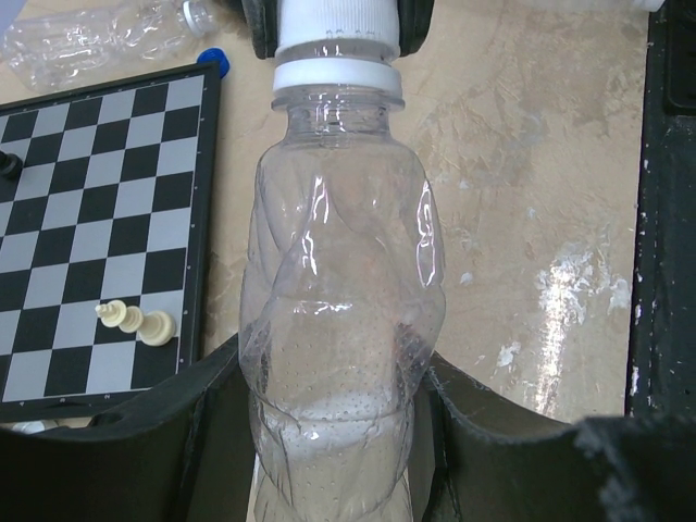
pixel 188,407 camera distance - 79mm
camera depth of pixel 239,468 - 106mm
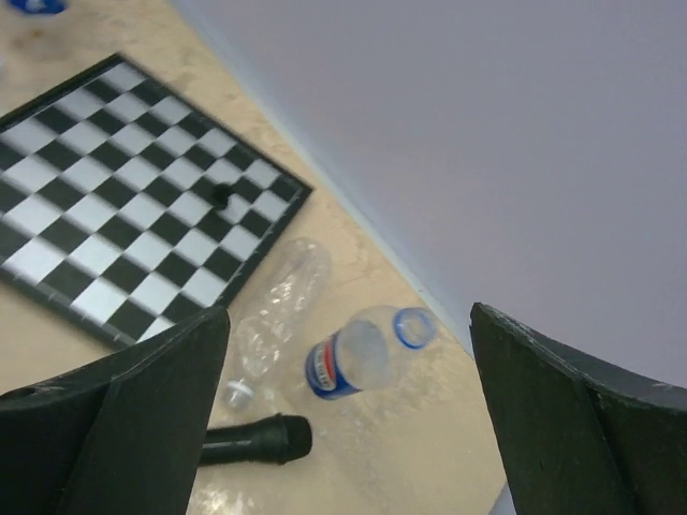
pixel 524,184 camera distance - 465mm
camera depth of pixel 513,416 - 110mm
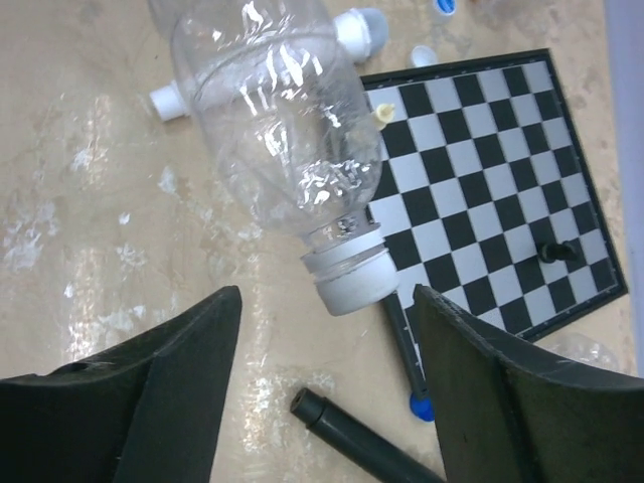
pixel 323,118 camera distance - 131mm
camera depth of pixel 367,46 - 375mm
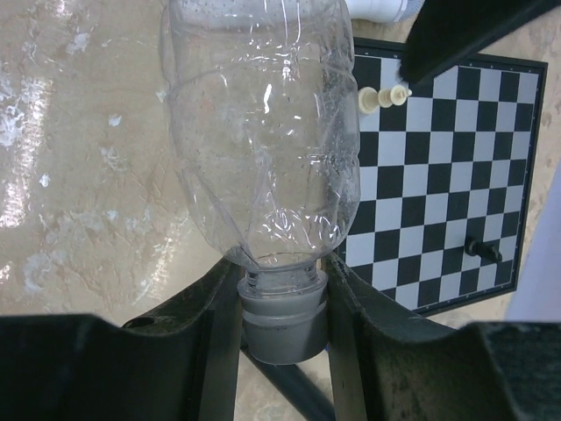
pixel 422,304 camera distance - 429mm
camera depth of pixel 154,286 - 313mm
